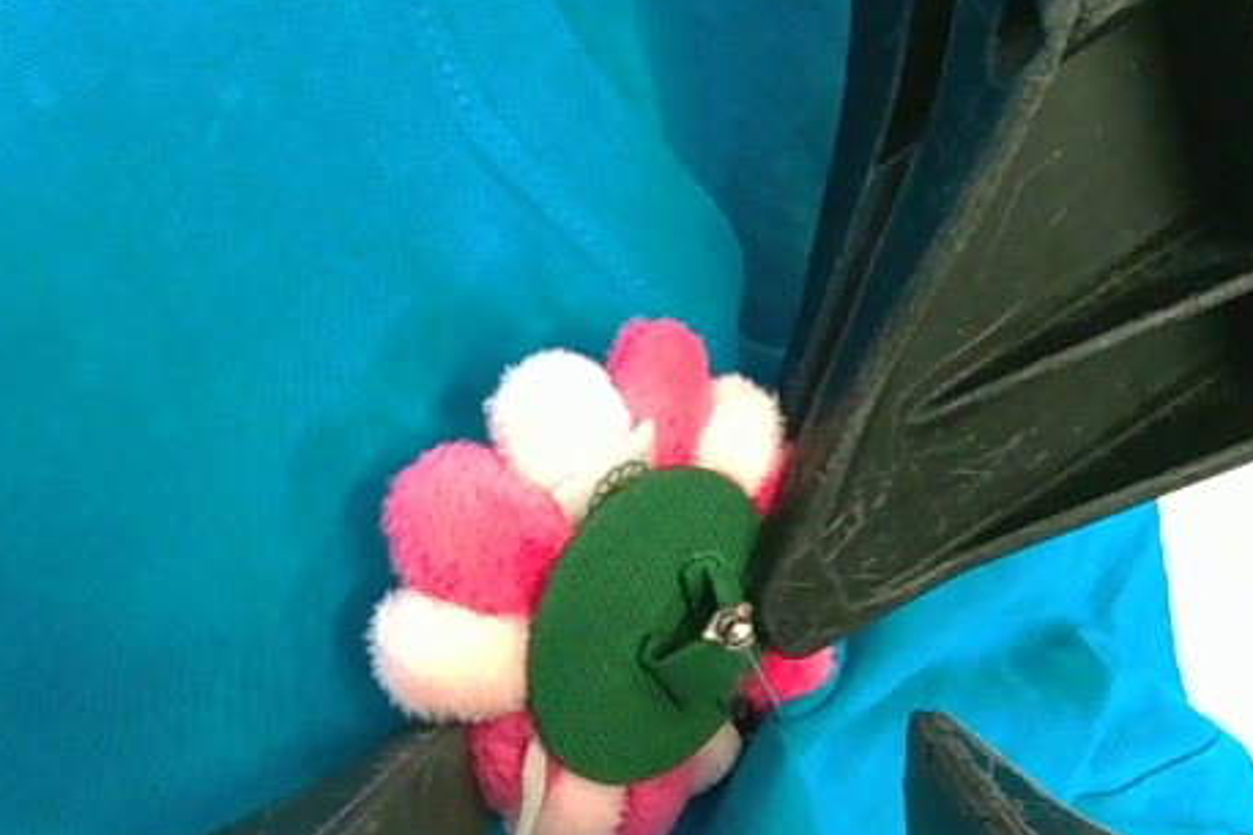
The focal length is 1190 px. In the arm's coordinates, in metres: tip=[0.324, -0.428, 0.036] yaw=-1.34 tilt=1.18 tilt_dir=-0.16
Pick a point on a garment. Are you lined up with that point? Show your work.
Garment: pixel (97, 217)
Spot straight below the gripper: (672, 730)
Offset right in the image ≈ -0.068 m
Offset up in the image ≈ 0.053 m
Image right, in the arm's axes = (cos(yaw), sin(yaw)) = (cos(-1.34), sin(-1.34)) = (0.229, -0.973)
Image up, in the arm's axes = (-sin(yaw), cos(yaw)) = (0.973, 0.229)
Move = offset right * image right + offset up * image up = -0.068 * (0.229, -0.973) + 0.053 * (0.973, 0.229) = (0.036, 0.078) m
Goal = tip + move = (0.324, -0.428) + (0.036, 0.078) = (0.360, -0.350) m
Distance to move = sqrt(0.036^2 + 0.078^2) = 0.086 m
Lined up (within 0.02 m)? 0.086 >= 0.02, so no
